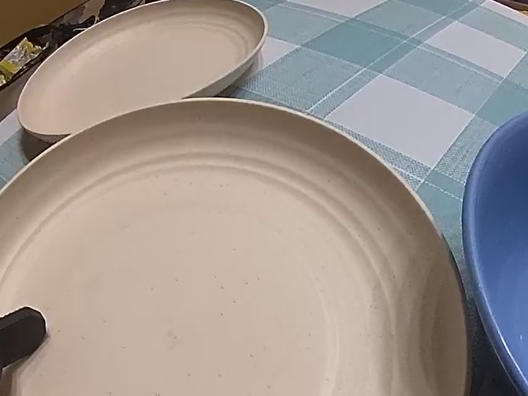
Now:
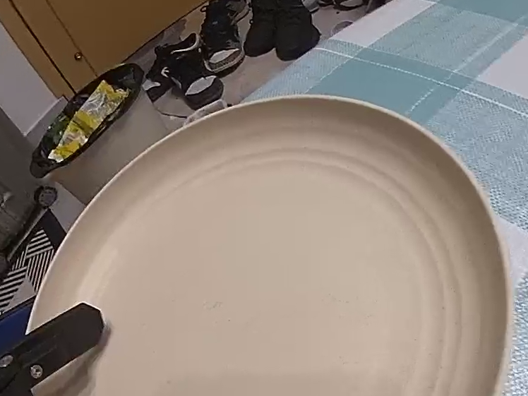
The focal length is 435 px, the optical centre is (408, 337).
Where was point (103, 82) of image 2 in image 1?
[25, 39]
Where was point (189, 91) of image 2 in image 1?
hidden
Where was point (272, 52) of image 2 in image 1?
hidden
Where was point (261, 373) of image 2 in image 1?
[159, 82]
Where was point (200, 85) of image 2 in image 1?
hidden
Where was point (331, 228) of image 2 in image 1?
[200, 42]
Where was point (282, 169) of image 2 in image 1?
[181, 27]
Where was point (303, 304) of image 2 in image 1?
[183, 63]
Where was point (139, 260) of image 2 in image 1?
[99, 61]
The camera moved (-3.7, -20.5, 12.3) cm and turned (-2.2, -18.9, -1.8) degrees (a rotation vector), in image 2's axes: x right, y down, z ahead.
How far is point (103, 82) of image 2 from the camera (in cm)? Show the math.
Same point in image 1: (25, 39)
Lens distortion: too large to triangulate
Depth by eye ≈ 55.5 cm
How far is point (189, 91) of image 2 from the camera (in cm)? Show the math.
Same point in image 1: hidden, so can't triangulate
Depth by eye ≈ 86.3 cm
